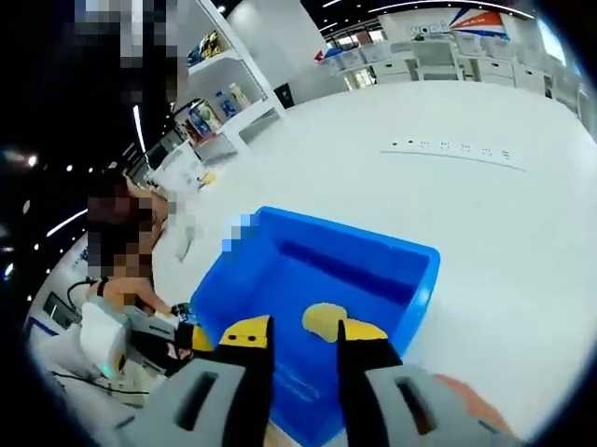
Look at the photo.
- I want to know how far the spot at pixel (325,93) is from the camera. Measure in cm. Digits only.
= 218.9
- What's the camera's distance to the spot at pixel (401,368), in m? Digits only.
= 0.053
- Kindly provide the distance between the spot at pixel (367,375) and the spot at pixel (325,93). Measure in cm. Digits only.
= 279.6
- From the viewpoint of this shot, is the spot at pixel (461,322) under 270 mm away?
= yes
